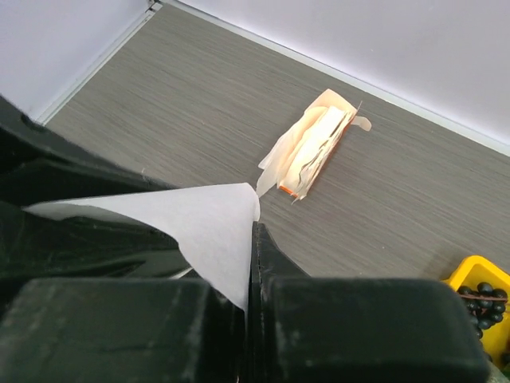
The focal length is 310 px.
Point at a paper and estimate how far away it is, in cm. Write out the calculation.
Position in the image: (295, 161)
Opposite edges: (272, 187), (351, 105)
Apparent size = √((351 − 272)² + (187 − 105)²) = 114 px
True size ≈ 18.9 cm
Depth = focal length × true size ÷ apparent size = 310 × 18.9 ÷ 114 = 51.4 cm
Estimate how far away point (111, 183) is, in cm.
13.0
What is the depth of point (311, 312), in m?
0.032
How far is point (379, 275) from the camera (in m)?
0.489
